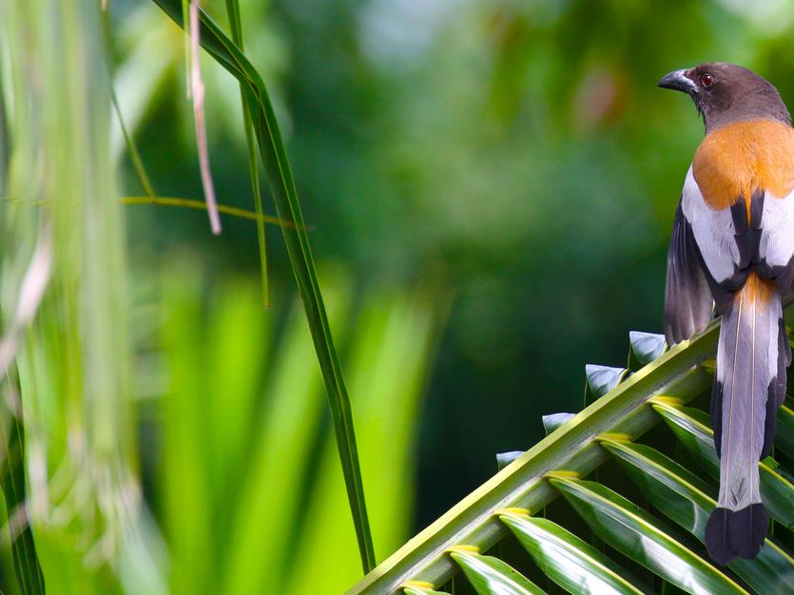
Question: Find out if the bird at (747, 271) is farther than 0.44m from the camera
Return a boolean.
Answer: True

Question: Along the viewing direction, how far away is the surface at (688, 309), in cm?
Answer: 106.6

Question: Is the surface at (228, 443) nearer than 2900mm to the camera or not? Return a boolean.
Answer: True

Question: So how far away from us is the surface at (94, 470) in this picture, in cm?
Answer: 57.9

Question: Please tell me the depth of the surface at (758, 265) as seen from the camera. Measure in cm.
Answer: 104.5

